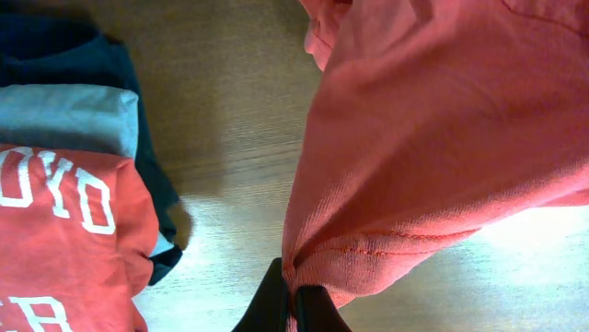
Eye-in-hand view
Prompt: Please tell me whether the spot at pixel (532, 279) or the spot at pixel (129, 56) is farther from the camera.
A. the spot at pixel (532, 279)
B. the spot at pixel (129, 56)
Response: A

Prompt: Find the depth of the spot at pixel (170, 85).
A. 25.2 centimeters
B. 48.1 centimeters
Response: A

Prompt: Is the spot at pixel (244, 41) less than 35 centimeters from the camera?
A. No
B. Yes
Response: B

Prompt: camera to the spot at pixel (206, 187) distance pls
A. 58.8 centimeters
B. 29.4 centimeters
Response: B

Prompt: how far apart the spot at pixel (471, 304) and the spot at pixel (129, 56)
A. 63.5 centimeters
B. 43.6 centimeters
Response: B

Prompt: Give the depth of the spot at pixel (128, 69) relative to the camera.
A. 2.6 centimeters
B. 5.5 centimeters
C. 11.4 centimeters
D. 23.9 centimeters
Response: D

